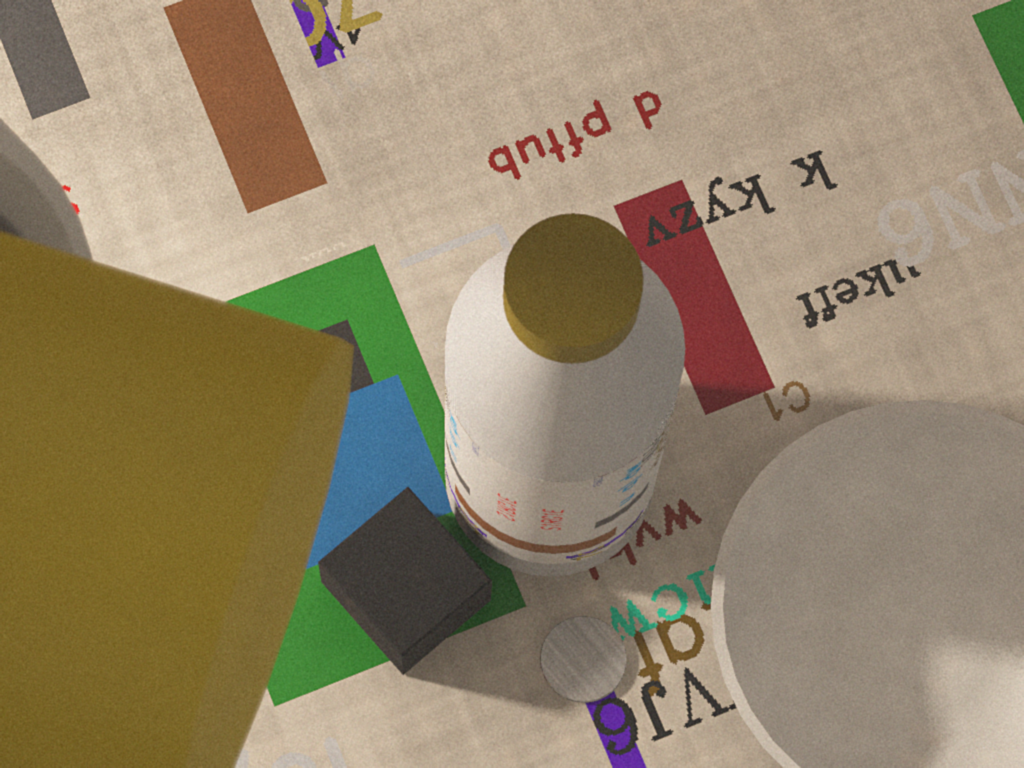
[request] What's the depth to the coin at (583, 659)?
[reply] The coin at (583, 659) sits about 86.4 centimetres away.
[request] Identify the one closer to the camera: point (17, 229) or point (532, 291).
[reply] That's point (17, 229).
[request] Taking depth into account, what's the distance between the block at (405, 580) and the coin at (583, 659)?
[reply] approx 5.4 centimetres
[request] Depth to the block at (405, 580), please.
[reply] Approximately 84.5 centimetres.
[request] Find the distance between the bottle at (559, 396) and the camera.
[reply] It's 73.9 centimetres away.
